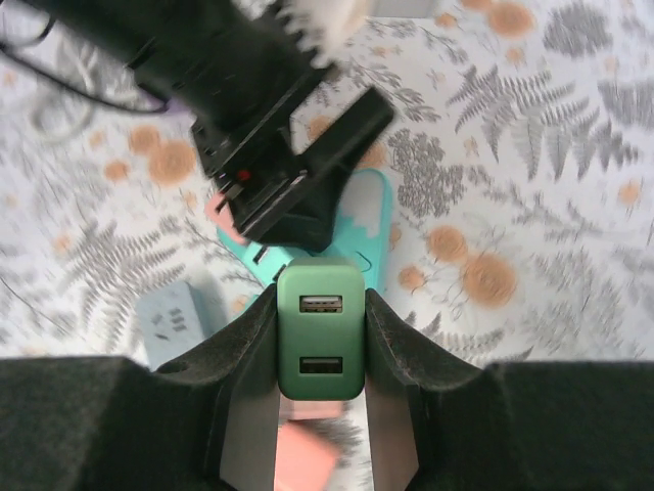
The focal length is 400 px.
Question: How far away does the spot at pixel 452,343 sit from the point where this was shot?
Answer: 29.2 cm, roughly.

Question: Tell me which of the green plug at 321,329 and the spot at pixel 568,178 is more distant from the lens.
Answer: The spot at pixel 568,178.

Question: What's the depth to the grey strip at 174,322?
Answer: 29.4 cm, roughly.

Question: Give me the depth of the spot at pixel 226,49.
Answer: 17.6 cm or so.

Question: camera to the spot at pixel 615,269 distance pls
Answer: 29.4 cm or so.

Question: the camera and the spot at pixel 494,257 more than 70 cm apart?
Answer: nope

Question: From the camera, how far is the spot at pixel 166,199?
Answer: Roughly 36.0 cm.

Question: Calculate the distance from the spot at pixel 351,324 to the green plug at 321,329.
Answer: Approximately 0.9 cm.

